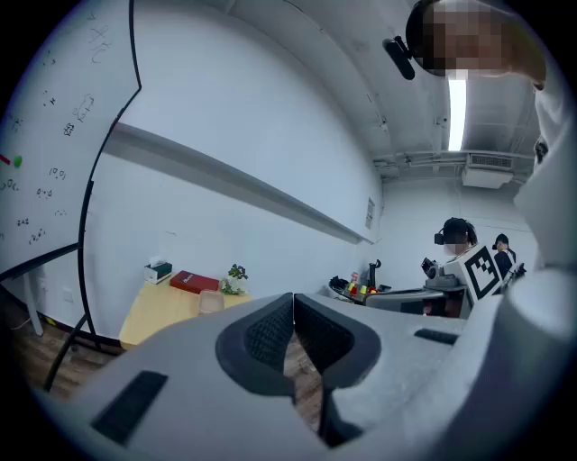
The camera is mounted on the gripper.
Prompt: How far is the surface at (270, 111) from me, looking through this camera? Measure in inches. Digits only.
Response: 33.4

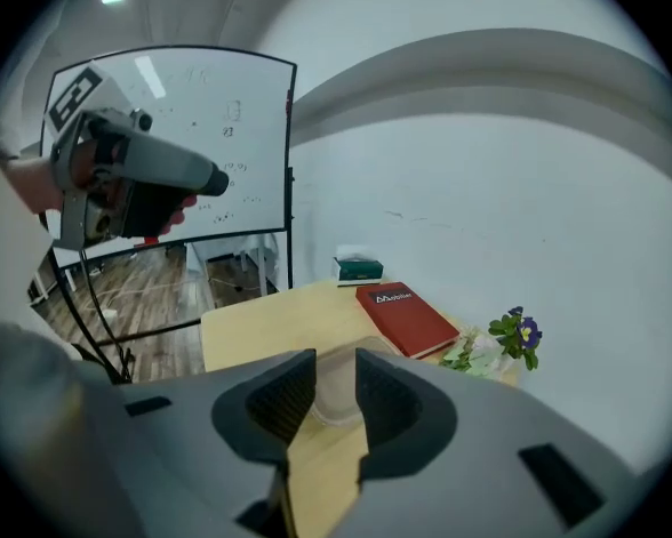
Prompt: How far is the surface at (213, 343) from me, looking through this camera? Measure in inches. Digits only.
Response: 11.7

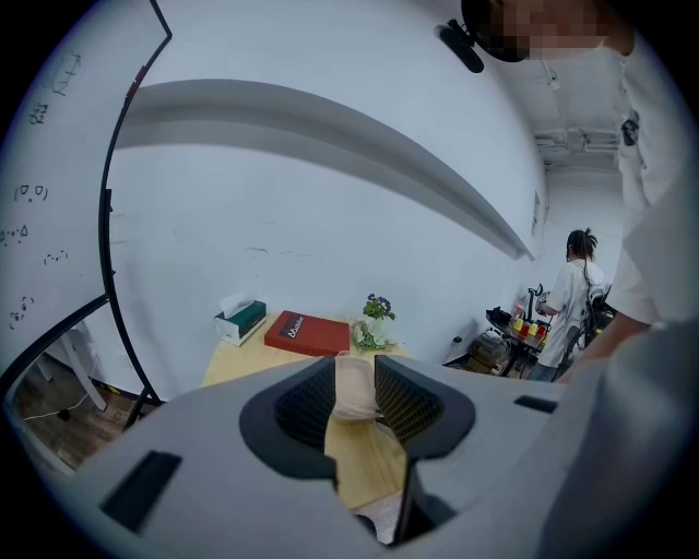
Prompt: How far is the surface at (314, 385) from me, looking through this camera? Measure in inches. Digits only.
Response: 3.3

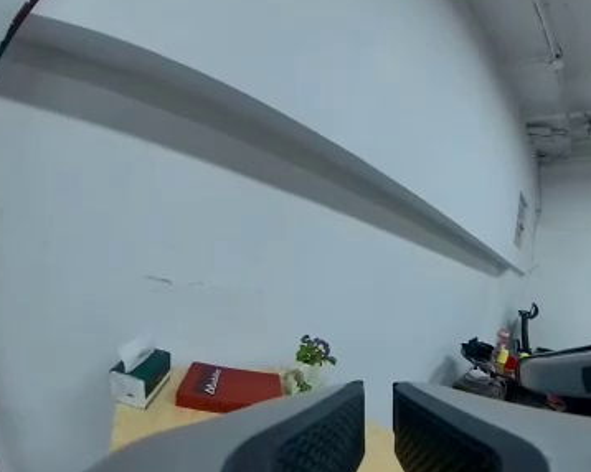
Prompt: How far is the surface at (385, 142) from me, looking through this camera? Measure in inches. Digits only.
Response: 32.1

